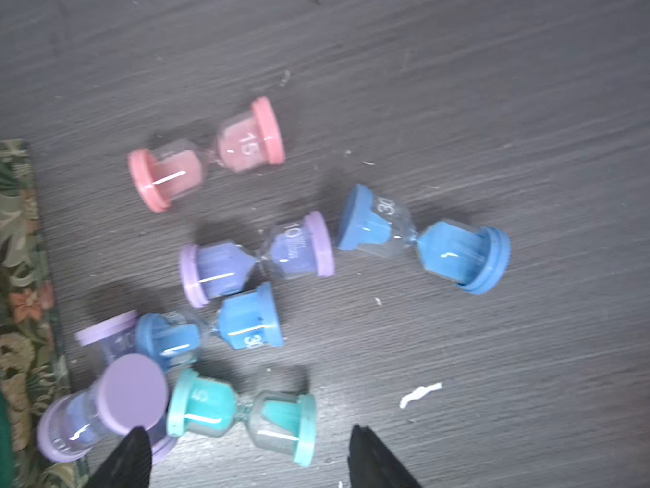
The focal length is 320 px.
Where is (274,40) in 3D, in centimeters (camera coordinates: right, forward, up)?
(-4.2, 25.5, 14.8)

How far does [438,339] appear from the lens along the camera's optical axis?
264 millimetres

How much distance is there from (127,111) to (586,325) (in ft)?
1.251

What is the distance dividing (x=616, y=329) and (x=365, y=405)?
0.185 metres

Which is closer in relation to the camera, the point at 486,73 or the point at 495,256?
the point at 495,256

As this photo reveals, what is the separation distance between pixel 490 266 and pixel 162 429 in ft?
0.781

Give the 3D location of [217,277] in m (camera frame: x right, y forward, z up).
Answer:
(-0.077, 0.217, -0.022)

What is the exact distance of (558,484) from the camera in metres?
0.270

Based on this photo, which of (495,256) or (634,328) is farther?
(634,328)

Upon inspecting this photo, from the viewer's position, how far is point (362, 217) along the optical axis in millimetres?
221

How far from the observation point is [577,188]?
277 millimetres

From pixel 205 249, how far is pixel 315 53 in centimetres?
16.4

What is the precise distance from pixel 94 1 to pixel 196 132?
0.134 metres

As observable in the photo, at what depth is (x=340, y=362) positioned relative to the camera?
0.835 feet

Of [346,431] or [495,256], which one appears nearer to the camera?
[495,256]

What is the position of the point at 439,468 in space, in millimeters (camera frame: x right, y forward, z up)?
(84, 261, -159)

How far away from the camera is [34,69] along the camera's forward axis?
23.2cm

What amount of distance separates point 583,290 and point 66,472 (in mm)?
417

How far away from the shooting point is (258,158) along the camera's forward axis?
0.224 meters

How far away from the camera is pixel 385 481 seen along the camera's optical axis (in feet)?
0.242

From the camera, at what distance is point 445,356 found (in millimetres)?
264
